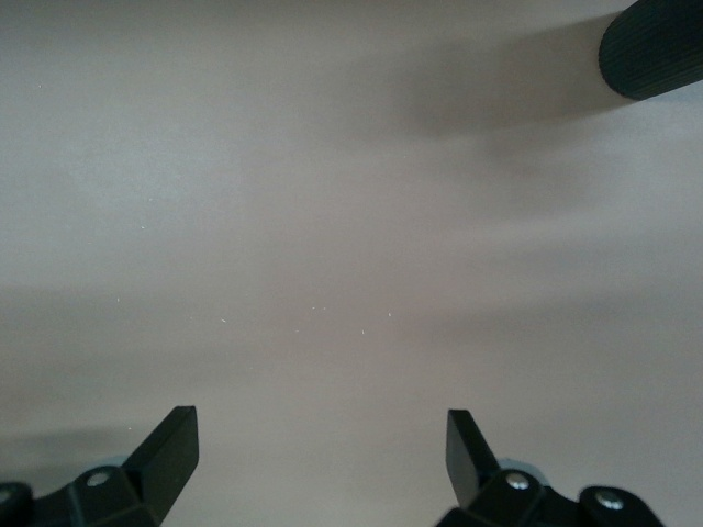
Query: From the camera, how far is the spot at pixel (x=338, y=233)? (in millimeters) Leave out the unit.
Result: 491
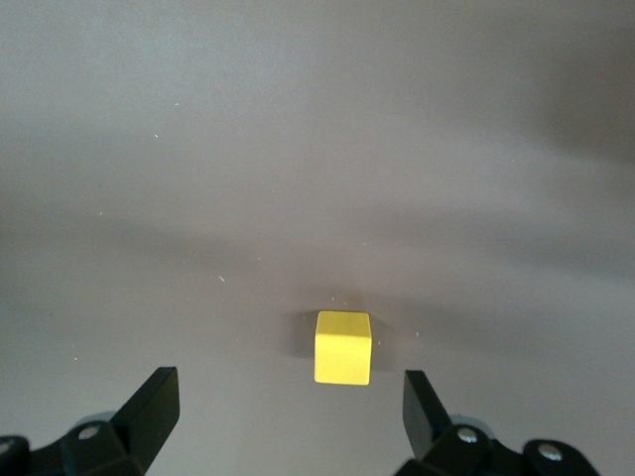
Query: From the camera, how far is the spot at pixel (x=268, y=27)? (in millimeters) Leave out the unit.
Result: 315
